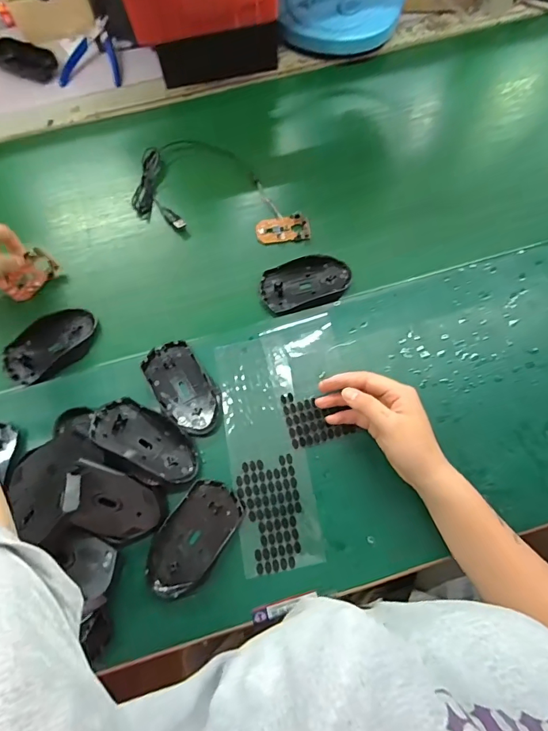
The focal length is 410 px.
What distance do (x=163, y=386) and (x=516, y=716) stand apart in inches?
15.36

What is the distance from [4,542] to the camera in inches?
9.63

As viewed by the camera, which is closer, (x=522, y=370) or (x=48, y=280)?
(x=522, y=370)

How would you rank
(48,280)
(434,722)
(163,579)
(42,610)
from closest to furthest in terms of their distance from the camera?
1. (434,722)
2. (42,610)
3. (163,579)
4. (48,280)

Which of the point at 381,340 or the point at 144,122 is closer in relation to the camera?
the point at 381,340

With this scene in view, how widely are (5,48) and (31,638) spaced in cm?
85.6

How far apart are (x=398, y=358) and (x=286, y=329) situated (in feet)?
0.441

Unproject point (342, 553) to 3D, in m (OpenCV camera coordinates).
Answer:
(0.069, 0.189, 0.421)

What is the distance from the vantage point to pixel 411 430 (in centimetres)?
38.5

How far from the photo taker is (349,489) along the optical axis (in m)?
0.438

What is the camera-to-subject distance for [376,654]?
0.248 m

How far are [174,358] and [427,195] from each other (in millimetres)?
1039

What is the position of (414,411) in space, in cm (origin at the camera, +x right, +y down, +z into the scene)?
(13.5, 4.4, 39.9)

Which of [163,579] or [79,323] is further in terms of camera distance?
[79,323]

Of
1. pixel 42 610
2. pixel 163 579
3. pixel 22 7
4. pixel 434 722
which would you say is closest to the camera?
pixel 434 722

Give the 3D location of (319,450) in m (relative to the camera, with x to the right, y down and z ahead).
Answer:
(0.049, 0.092, 0.449)

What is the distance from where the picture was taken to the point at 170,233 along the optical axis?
56.9cm

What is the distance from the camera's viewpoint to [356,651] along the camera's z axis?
0.253 m

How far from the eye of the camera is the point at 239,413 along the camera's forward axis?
18.15 inches

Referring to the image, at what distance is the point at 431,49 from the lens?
811mm

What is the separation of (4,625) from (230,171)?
557 millimetres

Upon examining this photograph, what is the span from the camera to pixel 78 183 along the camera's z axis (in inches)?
23.66

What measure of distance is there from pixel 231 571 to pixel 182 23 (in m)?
0.663
